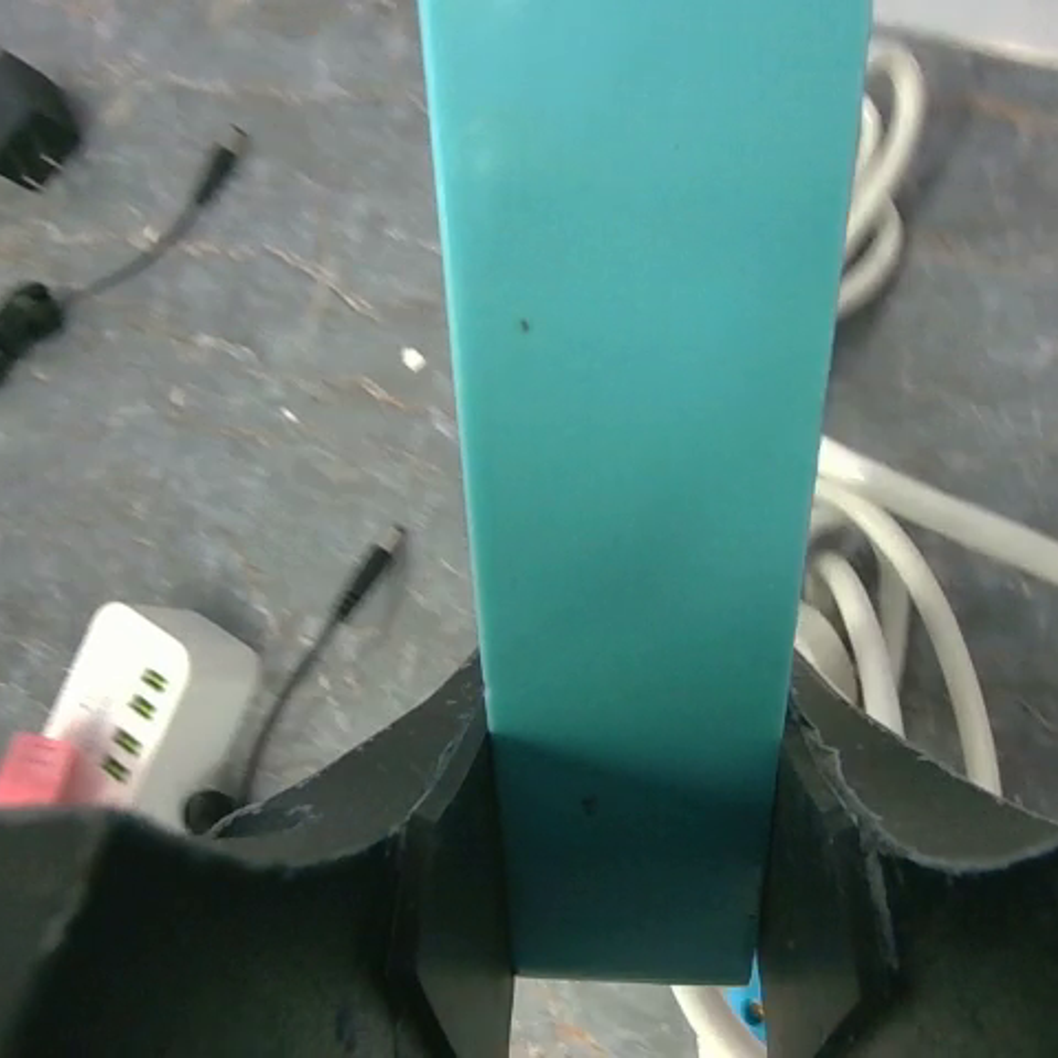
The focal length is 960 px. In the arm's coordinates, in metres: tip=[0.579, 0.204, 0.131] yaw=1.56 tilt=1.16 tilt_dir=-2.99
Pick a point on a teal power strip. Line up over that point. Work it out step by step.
Teal power strip: at (642, 120)
Going straight down, the gripper lands at: (794, 693)
Gap right in the image ≈ 0.033 m (as if seen from straight overhead; perspective puts the point's pixel left of the landing spot)
Gap up in the image ≈ 0.025 m
Image right, in the arm's axes = (cos(yaw), sin(yaw)) = (cos(1.56), sin(1.56)) = (0.011, 1.000)
Image up, in the arm's axes = (-sin(yaw), cos(yaw)) = (-1.000, 0.011)
Move = gap right * image right + gap up * image up = 0.033 * (0.011, 1.000) + 0.025 * (-1.000, 0.011) = (-0.025, 0.033) m
Target = tip + move = (0.579, 0.204) + (-0.025, 0.033) = (0.554, 0.237) m
Distance to move = sqrt((-0.025)^2 + 0.033^2) = 0.041 m
Lined up before moving (within 0.02 m)? 0.041 >= 0.02, so no
